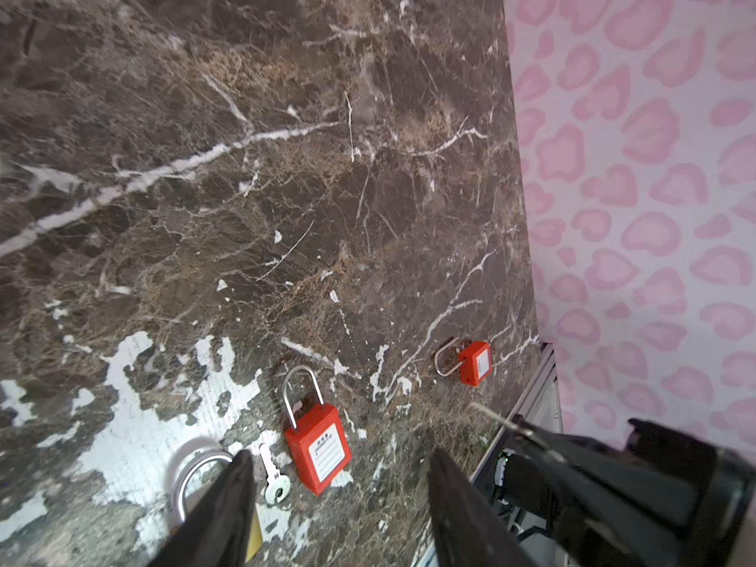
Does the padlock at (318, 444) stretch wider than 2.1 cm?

Yes

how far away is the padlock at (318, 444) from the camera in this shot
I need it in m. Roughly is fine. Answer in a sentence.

Along the camera's viewing axis, the padlock at (318, 444) is 0.24 m out.

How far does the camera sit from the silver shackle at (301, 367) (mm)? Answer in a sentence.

The silver shackle at (301, 367) has a depth from the camera of 238 mm.

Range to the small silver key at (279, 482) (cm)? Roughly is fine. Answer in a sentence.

The range from the camera to the small silver key at (279, 482) is 23 cm.

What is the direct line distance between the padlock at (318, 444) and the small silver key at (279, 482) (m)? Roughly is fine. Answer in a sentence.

The distance separating the padlock at (318, 444) and the small silver key at (279, 482) is roughly 0.04 m.

